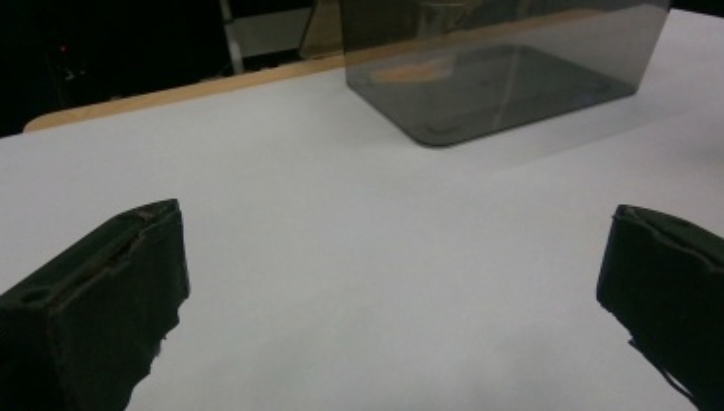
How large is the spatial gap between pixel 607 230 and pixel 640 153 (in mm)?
98

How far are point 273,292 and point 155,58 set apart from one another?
160.5 cm

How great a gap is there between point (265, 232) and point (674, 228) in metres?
0.197

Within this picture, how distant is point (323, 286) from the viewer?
0.673 feet

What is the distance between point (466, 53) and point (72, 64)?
5.680 ft

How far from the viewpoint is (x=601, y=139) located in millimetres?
308

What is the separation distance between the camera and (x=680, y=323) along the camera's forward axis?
73mm

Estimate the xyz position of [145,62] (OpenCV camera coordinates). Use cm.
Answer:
(-80.7, -53.3, 152.4)

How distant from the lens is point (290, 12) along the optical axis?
1608 millimetres

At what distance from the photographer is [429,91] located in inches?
11.04

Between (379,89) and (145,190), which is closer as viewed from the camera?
(145,190)

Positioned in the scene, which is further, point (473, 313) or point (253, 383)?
point (473, 313)

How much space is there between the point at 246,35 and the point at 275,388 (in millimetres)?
1655

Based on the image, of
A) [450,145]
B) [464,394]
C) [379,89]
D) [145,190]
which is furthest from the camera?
[379,89]

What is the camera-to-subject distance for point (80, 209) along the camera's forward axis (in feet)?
0.864

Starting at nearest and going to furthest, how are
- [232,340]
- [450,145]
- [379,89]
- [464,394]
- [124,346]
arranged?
[124,346] < [464,394] < [232,340] < [450,145] < [379,89]

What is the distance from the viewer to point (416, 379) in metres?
0.166

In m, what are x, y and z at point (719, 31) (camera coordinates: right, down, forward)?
(0.418, -0.204, 0.496)

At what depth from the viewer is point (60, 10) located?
144.5 centimetres

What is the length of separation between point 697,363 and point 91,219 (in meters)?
0.290

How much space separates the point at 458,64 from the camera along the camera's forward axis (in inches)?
10.61

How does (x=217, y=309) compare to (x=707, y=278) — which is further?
(x=217, y=309)

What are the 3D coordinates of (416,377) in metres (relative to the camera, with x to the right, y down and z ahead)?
(0.021, 0.068, 0.166)
